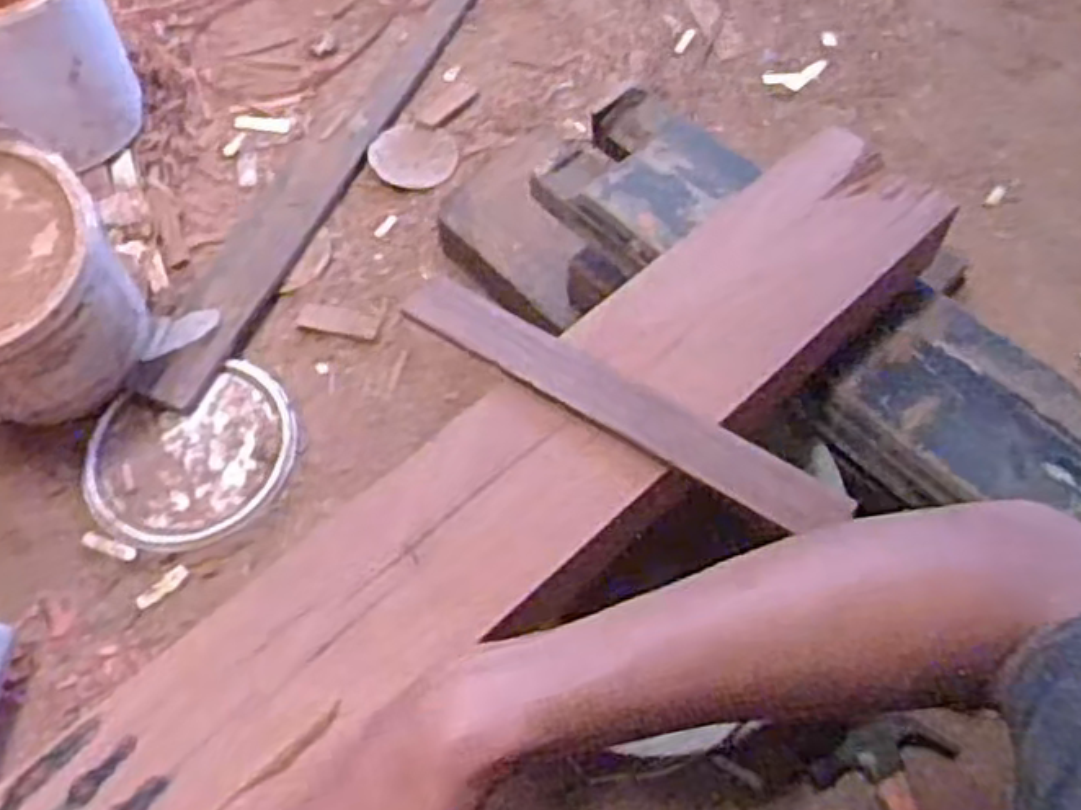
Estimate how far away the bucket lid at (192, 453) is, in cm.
91.2
